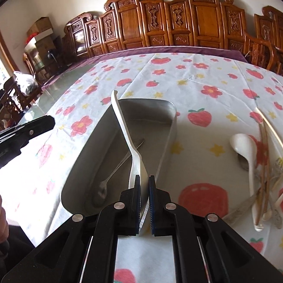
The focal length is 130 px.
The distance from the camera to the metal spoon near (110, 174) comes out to 21.6 centimeters.
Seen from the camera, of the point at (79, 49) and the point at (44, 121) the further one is the point at (79, 49).
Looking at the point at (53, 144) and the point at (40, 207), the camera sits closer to the point at (40, 207).
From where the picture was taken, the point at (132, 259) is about 12.8 centimeters away.
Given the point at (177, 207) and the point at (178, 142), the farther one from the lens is the point at (178, 142).
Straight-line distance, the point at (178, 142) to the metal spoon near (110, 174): 12.7 centimeters.
